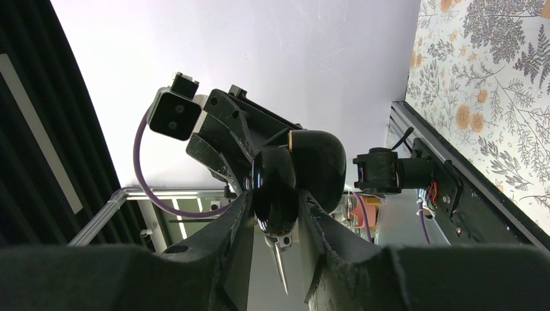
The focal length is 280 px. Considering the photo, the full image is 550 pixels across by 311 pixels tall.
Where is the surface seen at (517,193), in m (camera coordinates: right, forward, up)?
(0.294, 0.340, -0.043)

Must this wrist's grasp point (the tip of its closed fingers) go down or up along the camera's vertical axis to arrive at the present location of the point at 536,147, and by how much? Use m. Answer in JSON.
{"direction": "up", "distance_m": 0.031}

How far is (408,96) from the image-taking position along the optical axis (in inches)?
26.84

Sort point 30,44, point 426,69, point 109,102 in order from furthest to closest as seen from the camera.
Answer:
point 30,44
point 109,102
point 426,69

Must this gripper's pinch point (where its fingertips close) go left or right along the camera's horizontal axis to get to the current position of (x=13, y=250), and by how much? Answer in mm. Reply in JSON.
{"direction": "left", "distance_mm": 31}

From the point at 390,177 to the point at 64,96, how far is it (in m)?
2.40

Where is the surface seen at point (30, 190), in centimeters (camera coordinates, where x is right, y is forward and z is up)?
(-158.7, 178.2, -20.3)

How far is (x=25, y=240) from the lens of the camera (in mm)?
1780

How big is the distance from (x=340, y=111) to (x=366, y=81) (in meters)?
0.11

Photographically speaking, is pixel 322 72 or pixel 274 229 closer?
pixel 274 229

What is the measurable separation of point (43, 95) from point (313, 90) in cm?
202.1

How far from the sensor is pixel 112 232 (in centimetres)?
259.3

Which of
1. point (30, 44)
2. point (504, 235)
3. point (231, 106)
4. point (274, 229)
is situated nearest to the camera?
point (274, 229)

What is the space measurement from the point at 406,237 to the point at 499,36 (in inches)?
19.84

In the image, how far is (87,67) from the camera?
0.81 m

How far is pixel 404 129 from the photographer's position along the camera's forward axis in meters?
0.71

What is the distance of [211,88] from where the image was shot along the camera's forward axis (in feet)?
2.69

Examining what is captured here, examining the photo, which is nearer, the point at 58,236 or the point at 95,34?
the point at 95,34

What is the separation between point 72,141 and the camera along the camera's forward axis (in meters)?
2.07

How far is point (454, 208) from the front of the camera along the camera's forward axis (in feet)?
1.56

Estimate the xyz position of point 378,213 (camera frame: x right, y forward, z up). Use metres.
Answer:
(0.353, 0.979, -0.192)

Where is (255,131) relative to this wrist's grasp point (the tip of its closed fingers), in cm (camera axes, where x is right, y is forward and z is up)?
(-1.8, 9.4, 4.2)

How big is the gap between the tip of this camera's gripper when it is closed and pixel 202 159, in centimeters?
12.2

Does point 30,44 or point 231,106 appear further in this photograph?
point 30,44

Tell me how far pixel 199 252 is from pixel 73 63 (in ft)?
8.53

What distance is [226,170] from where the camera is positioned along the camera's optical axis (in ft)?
0.72

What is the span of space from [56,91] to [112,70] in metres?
1.67
